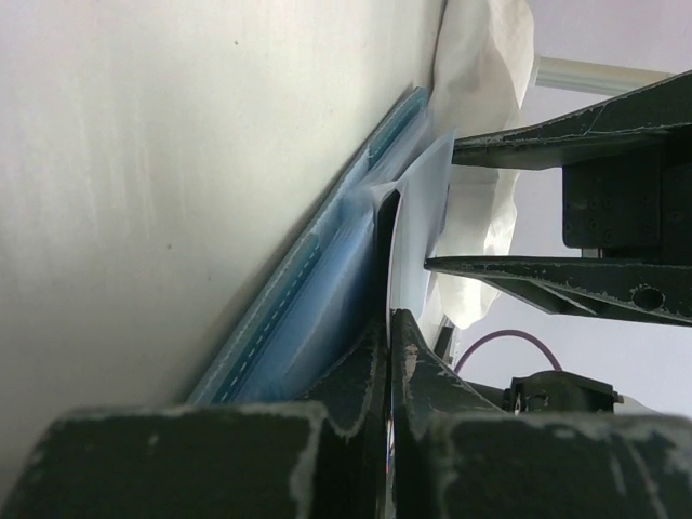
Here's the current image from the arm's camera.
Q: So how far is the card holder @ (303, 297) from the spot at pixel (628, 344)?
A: Around 663 millimeters, point to point.
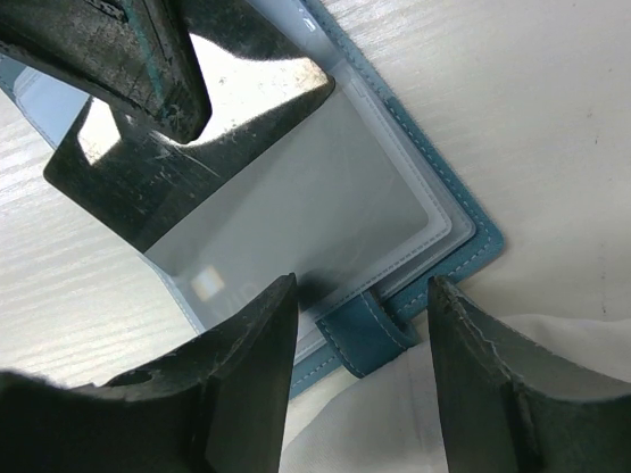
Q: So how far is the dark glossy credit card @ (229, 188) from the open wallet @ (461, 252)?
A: Around 75 millimeters, point to point.
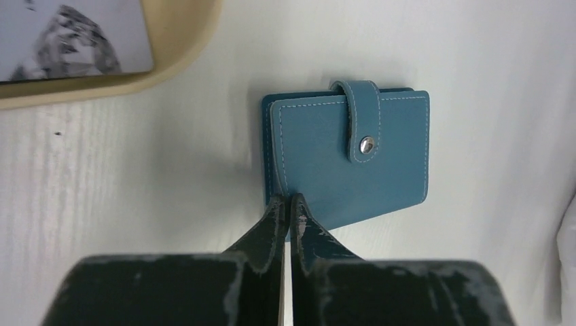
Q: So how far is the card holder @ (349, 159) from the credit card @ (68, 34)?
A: Around 126 millimeters, point to point.
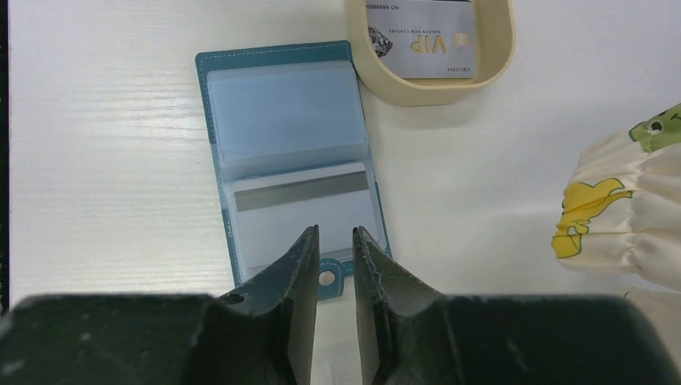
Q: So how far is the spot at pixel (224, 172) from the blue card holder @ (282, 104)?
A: Around 56 millimeters, point to point.
